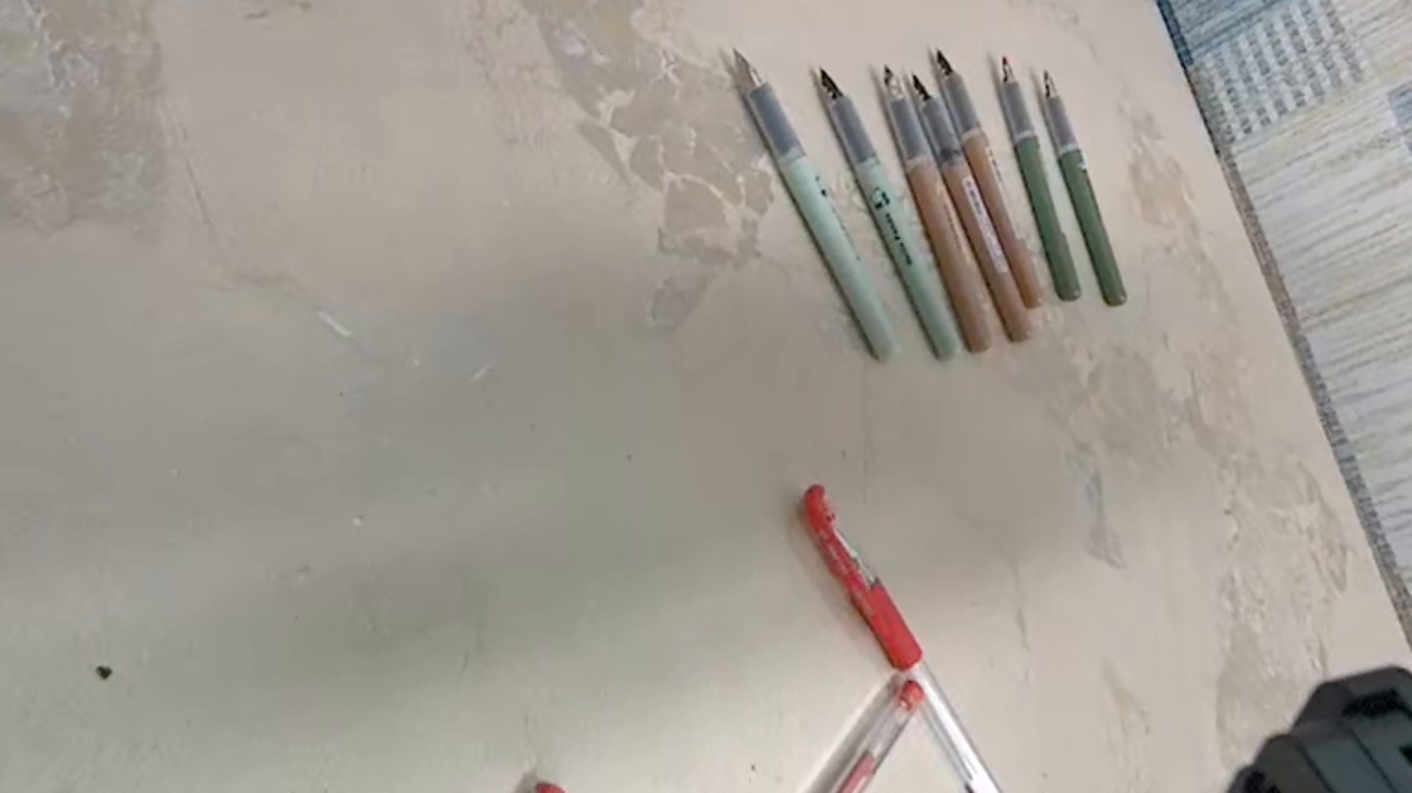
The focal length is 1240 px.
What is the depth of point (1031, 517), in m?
0.52
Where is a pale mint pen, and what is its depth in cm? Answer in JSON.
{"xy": [764, 111], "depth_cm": 47.8}
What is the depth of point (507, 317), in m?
0.36
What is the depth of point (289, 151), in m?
0.33
